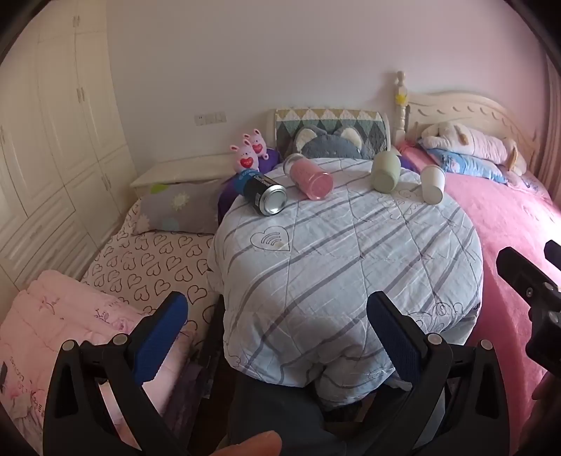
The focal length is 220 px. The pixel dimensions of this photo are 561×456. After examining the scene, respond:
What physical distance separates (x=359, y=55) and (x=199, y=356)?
69.85 inches

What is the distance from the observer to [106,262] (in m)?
0.987

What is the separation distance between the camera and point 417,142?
45.76 inches

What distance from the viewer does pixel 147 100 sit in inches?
52.27

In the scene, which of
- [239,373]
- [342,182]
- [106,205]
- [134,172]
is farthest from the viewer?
[134,172]

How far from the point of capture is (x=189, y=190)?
1175 mm

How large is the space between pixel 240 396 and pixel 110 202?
1.925 m

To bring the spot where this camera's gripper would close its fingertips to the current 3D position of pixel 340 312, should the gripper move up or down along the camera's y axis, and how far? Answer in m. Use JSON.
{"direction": "down", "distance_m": 0.069}

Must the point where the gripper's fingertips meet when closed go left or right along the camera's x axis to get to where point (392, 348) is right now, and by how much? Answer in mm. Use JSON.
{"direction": "right", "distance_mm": 53}

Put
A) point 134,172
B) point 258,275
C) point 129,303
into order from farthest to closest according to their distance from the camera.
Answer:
point 134,172 → point 129,303 → point 258,275

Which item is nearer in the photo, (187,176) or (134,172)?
(187,176)

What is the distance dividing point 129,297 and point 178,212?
1.771ft

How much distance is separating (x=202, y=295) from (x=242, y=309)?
563 millimetres

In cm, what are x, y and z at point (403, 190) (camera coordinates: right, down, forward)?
(32.0, -9.9, 46.8)

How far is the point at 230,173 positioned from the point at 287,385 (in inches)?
45.90

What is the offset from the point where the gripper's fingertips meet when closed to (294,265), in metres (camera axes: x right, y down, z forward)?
(0.028, 0.016, 0.188)

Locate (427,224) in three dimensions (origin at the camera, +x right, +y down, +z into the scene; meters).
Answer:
(0.305, -0.012, 0.357)

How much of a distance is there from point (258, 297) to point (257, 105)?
4.579 ft

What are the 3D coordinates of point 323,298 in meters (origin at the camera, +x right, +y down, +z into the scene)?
(0.063, 0.089, 0.269)

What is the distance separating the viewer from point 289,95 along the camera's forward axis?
1.230 metres

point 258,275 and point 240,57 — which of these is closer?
point 258,275

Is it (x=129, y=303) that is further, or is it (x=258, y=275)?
(x=129, y=303)

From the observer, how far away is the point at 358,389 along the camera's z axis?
0.265m

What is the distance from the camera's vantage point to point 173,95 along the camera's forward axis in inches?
51.38

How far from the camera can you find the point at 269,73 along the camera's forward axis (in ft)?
3.773

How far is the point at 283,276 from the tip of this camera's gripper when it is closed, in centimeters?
17.6

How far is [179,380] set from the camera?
1.490 ft
